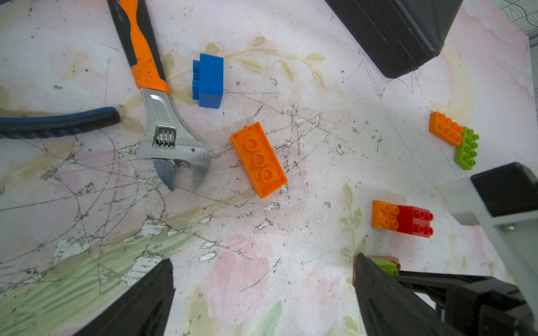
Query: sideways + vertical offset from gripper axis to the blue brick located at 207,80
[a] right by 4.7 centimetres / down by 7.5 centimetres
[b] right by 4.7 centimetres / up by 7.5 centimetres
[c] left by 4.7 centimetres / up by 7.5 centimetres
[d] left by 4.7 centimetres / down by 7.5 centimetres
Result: c
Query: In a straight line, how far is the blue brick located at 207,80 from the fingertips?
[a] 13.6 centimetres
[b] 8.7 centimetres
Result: a
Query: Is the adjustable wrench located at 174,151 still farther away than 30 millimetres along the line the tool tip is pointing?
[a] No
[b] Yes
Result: b
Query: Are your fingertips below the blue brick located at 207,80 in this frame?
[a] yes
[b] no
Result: a
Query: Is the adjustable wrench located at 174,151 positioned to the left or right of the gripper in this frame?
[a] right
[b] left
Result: b
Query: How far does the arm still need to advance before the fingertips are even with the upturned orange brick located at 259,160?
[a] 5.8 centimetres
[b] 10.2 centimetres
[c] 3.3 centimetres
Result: b
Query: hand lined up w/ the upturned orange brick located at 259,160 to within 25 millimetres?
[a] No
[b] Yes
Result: b
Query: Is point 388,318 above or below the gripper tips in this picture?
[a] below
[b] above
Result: a
